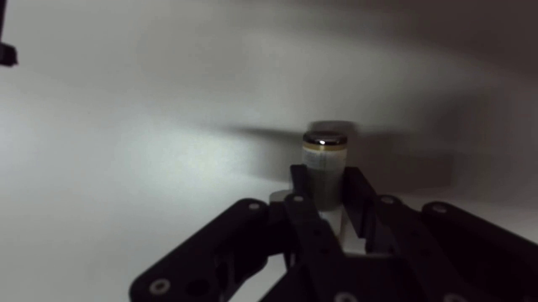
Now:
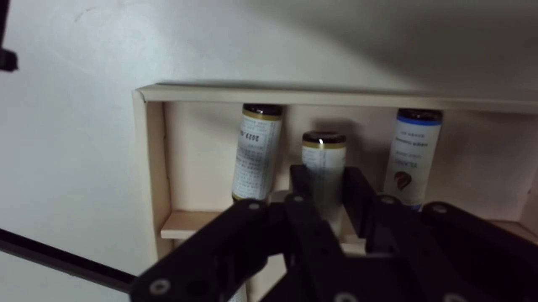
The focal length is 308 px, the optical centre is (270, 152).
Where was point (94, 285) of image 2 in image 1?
out of view
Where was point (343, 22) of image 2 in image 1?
out of view
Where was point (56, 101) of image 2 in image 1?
out of view
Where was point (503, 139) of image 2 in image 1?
out of view
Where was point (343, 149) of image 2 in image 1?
moved
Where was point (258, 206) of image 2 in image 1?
on the gripper
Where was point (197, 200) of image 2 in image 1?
out of view
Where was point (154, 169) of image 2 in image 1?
out of view
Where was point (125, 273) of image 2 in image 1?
out of view
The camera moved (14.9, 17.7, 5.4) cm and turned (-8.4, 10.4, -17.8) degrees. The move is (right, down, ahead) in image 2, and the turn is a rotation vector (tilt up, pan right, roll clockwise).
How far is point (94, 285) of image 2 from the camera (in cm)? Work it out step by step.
Same point in image 1: out of view, so can't triangulate
Estimated depth ~ 23.9 cm
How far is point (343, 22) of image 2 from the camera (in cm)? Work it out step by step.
Same point in image 1: out of view, so can't triangulate
Estimated depth ~ 17.8 cm
